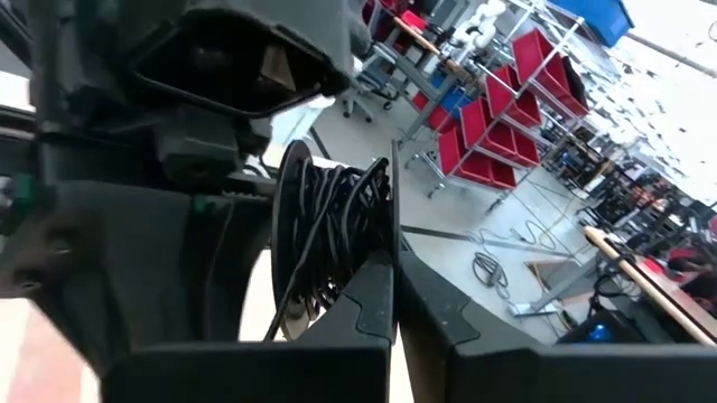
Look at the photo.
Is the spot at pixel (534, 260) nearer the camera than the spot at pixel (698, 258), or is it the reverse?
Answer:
the spot at pixel (698, 258)
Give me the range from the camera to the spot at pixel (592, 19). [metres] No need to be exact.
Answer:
2.6 m
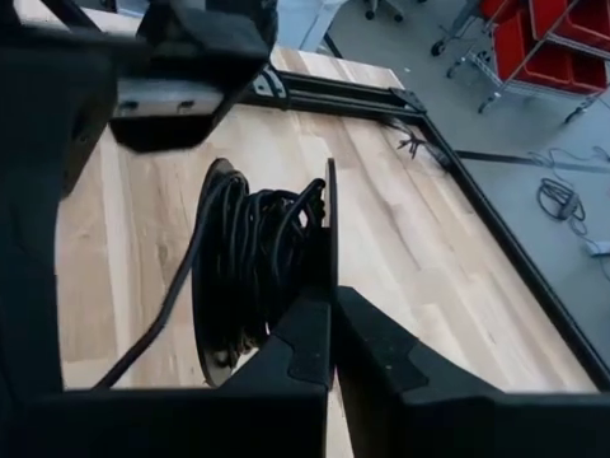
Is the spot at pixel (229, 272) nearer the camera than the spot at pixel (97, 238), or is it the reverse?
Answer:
the spot at pixel (229, 272)
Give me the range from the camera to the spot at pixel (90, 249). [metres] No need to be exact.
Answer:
0.4 m
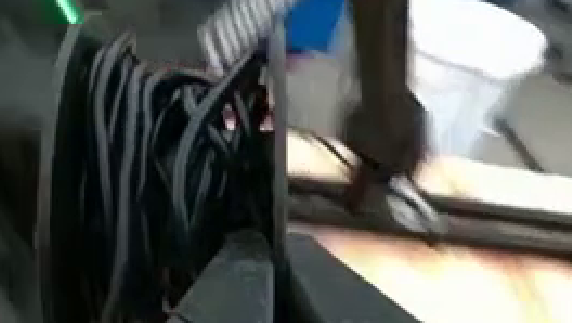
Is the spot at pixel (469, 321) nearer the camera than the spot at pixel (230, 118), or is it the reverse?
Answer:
the spot at pixel (230, 118)
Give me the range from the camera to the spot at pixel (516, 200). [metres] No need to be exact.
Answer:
0.9 m
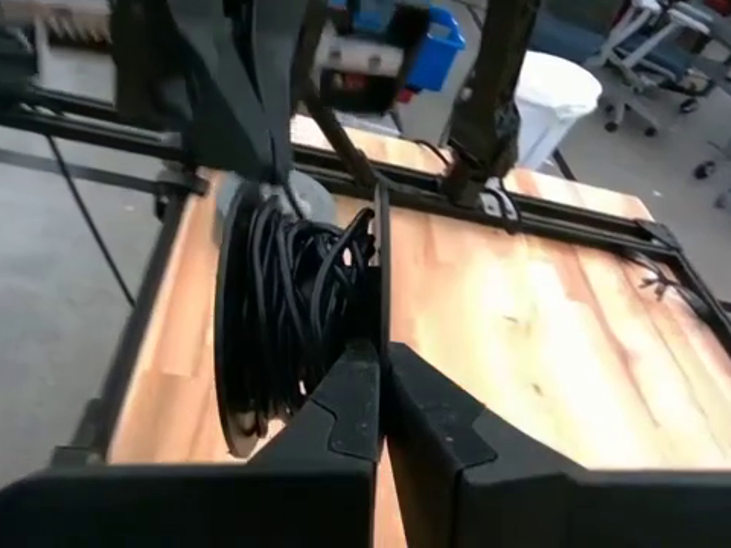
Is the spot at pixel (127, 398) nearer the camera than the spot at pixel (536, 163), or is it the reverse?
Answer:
the spot at pixel (127, 398)
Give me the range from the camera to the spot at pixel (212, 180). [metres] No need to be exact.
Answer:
0.6 m
